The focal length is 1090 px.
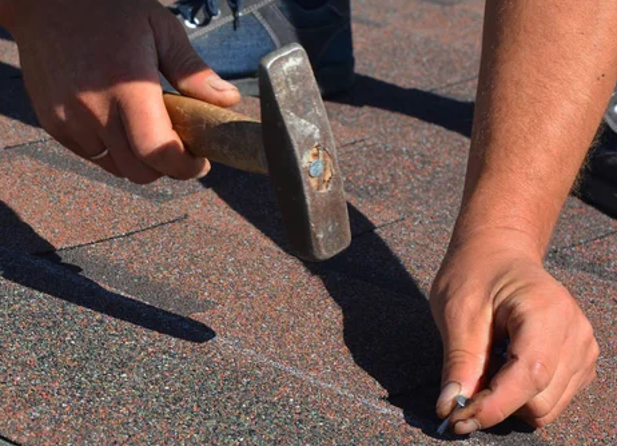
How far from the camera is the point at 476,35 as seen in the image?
11.6ft

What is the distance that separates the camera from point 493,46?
1687 millimetres

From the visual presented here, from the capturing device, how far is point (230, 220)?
2026 mm

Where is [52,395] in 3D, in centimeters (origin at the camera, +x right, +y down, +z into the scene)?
(-32, 22, 136)

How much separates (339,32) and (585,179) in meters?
0.82

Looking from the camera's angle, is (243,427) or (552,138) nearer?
(243,427)

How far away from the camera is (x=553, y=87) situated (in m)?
1.63

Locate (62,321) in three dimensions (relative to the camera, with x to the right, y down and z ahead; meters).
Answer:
(-0.35, 0.14, 1.54)

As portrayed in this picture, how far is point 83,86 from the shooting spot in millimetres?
1446

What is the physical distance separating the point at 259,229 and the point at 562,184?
595 mm

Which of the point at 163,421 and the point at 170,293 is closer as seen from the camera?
the point at 163,421

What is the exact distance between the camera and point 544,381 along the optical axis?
1375 millimetres

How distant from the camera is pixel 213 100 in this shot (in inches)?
58.7

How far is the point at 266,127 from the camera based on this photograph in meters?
1.31

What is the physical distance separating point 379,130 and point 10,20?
121cm

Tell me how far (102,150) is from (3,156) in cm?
68

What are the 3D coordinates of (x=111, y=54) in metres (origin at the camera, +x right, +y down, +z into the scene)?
(-0.26, -0.22, 1.43)

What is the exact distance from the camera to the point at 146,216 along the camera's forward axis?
197cm

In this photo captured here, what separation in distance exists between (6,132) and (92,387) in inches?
41.4

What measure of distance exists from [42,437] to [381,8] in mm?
2681
